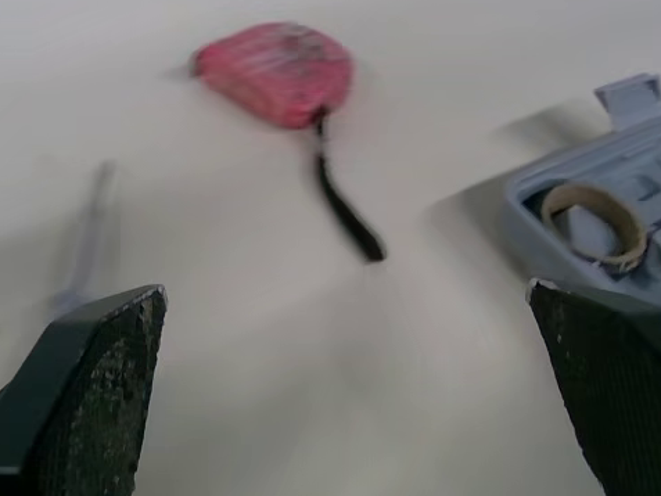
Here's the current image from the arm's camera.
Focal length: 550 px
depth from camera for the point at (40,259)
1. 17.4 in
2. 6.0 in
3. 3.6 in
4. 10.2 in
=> 2.
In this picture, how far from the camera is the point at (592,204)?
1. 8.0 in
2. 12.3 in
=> 1.
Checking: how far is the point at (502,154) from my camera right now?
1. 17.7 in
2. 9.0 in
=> 2.
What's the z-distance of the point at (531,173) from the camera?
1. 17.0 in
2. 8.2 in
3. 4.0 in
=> 2.
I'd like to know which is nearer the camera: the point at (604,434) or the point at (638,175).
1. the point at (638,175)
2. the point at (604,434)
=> 2.
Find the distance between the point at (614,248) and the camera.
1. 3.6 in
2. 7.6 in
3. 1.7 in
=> 2.
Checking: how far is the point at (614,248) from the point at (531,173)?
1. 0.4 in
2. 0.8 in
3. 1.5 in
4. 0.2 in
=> 3.
